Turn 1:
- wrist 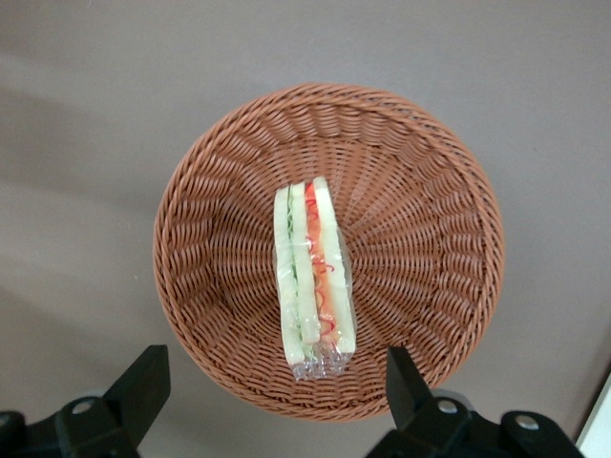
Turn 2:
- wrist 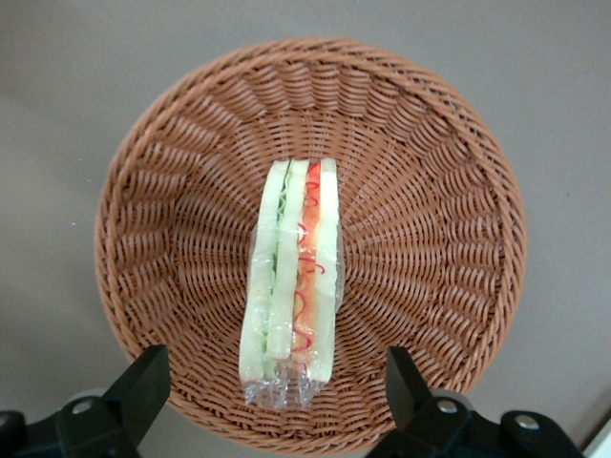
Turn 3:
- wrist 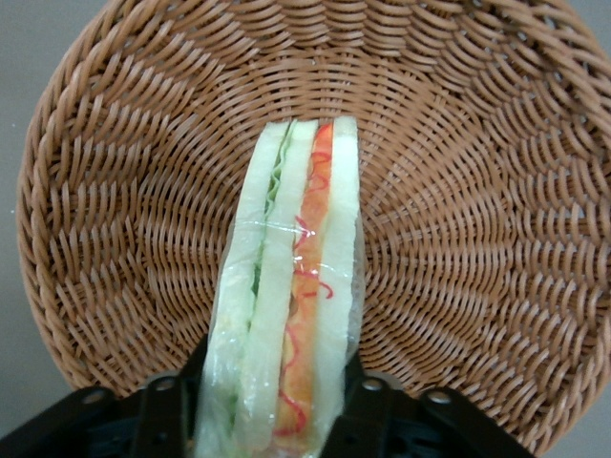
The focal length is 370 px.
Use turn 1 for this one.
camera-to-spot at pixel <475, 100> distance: 0.33 m
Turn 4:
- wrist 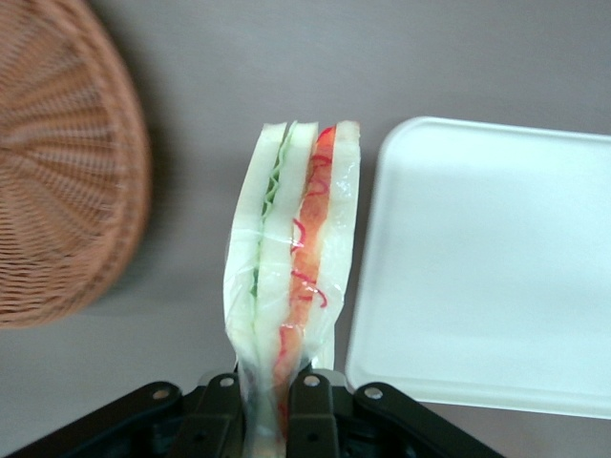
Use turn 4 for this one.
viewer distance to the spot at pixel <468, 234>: 0.32 m
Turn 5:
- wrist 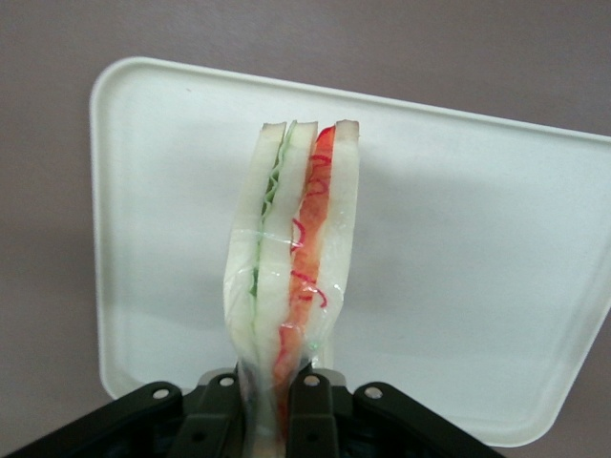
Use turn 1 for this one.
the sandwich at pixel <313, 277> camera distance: 0.26 m
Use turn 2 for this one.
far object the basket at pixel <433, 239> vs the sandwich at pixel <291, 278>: the basket
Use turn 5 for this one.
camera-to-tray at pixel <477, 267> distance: 0.28 m
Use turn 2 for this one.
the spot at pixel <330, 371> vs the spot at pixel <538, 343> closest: the spot at pixel <330, 371>
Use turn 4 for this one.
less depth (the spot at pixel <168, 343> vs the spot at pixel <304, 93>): the spot at pixel <304, 93>
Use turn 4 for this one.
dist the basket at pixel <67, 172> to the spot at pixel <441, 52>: 0.30 m
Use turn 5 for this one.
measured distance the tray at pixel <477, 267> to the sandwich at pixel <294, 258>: 0.19 m
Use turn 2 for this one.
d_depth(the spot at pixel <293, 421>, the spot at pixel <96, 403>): 0.18 m
